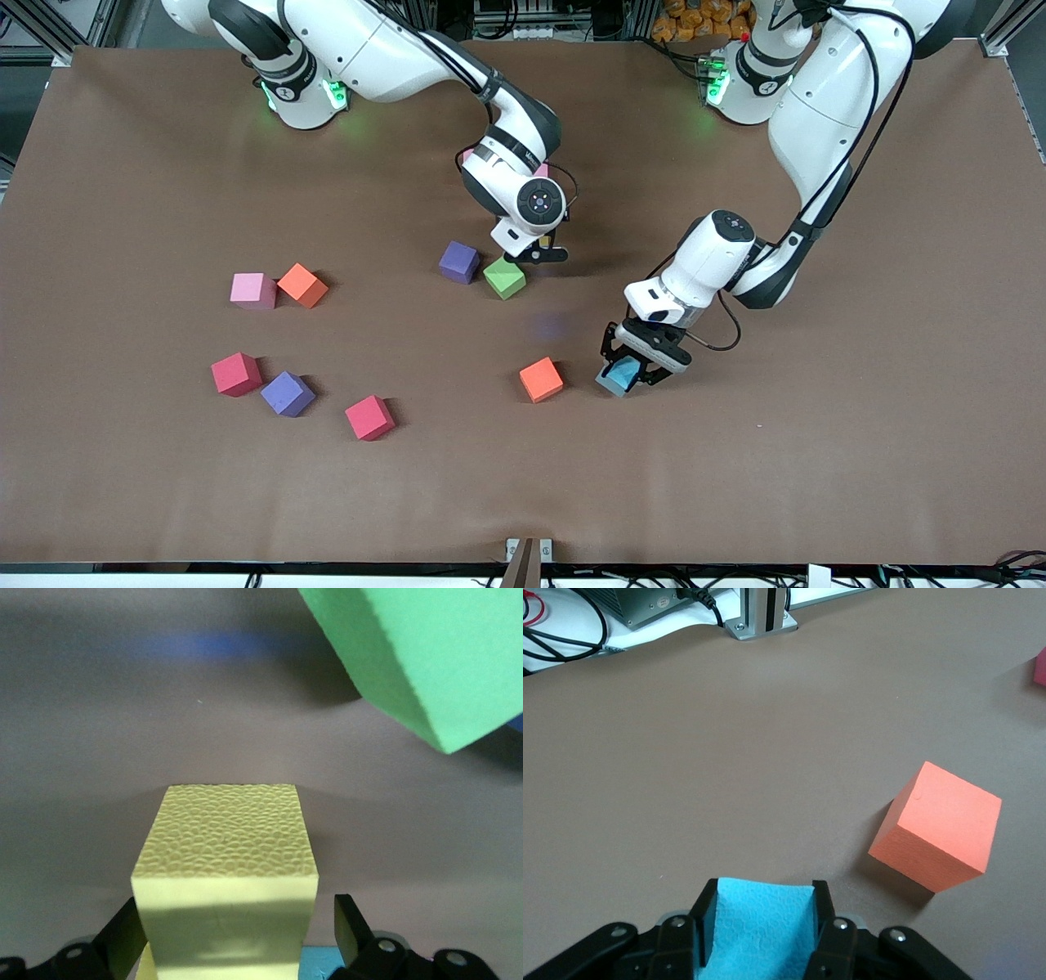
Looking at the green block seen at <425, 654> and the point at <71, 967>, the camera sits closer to the green block seen at <425, 654>.
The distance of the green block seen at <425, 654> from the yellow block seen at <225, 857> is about 3.1 inches.
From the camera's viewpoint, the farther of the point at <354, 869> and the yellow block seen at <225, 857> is the point at <354, 869>.
